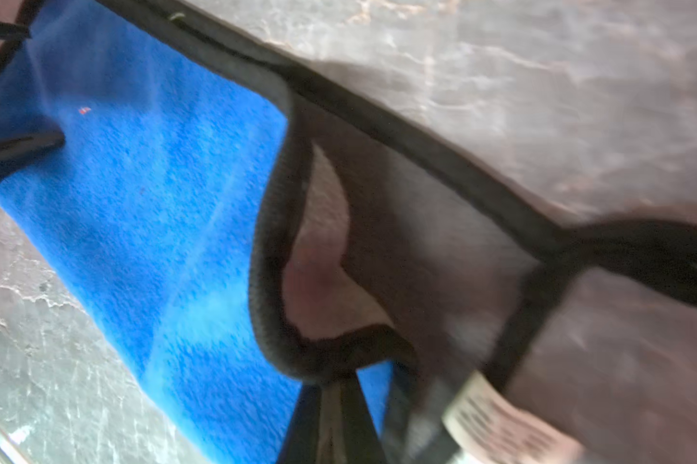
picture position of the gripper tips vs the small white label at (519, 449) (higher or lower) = higher
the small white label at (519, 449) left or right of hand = right
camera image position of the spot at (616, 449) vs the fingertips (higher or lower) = lower
